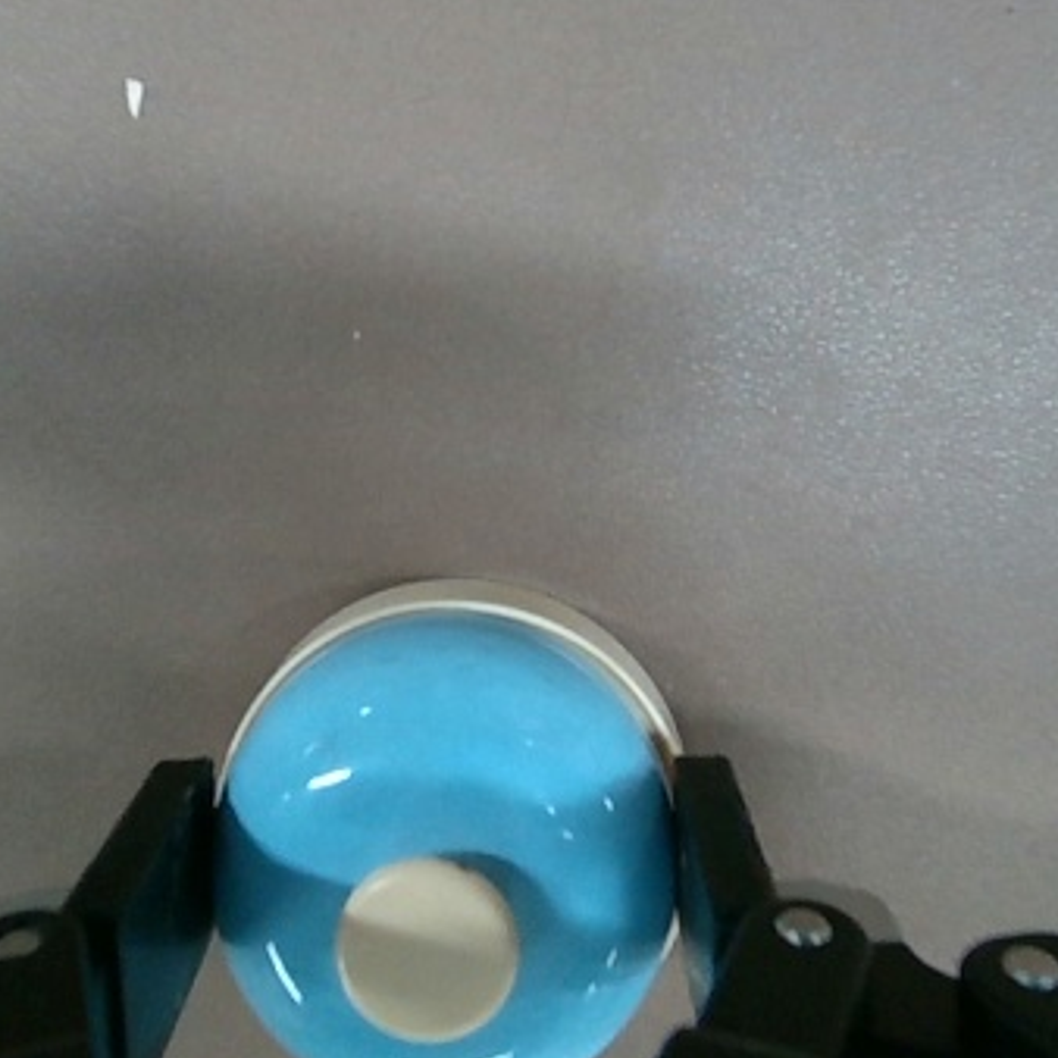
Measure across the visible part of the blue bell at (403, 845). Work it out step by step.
Actual size ≈ 5.3 cm
Endpoints: (221, 839), (671, 854)
Apparent size = sqrt((671 - 221)^2 + (854 - 839)^2) = 450 px
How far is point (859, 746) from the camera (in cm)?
16.7
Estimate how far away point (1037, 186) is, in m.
0.164
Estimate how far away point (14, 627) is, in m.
0.171
